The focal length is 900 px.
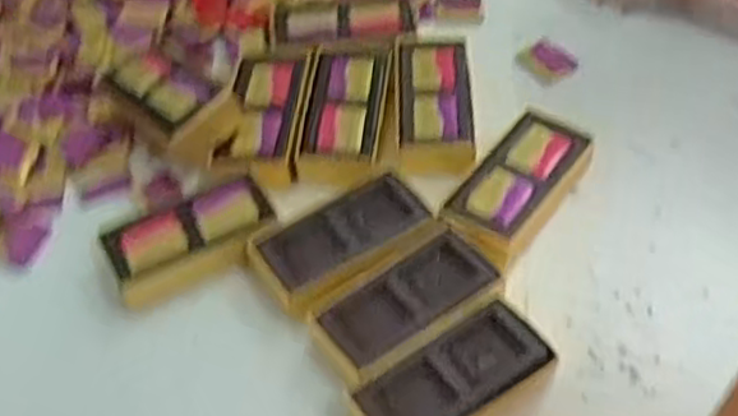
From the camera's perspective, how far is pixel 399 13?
70.0cm

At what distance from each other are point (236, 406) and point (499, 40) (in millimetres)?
361

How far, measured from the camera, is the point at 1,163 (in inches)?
25.75

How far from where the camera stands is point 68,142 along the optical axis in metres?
0.669

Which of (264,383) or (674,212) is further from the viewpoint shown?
(674,212)

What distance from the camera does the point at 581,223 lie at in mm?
599

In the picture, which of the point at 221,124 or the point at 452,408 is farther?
the point at 221,124

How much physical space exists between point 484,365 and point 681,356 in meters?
0.124

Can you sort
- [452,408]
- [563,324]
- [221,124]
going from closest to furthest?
[452,408]
[563,324]
[221,124]

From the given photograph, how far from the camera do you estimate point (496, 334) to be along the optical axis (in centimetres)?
52.9

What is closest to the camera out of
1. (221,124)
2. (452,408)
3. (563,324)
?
(452,408)

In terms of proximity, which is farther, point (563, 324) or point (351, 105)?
point (351, 105)

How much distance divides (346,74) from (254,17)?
0.383 feet

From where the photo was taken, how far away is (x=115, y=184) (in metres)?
0.651

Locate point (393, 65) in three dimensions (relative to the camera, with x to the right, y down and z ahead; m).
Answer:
(0.019, -0.107, 0.674)

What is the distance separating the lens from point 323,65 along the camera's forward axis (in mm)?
675

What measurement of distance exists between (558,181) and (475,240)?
0.084 m

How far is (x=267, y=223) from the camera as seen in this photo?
1.913 feet

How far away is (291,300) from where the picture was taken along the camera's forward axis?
1.815 ft

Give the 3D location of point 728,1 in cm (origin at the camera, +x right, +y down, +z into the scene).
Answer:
(28.2, -16.2, 70.2)

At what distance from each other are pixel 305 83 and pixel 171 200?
5.16 inches

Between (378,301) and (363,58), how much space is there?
0.218 meters

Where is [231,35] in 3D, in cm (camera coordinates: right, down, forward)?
(-11.2, -14.2, 73.9)
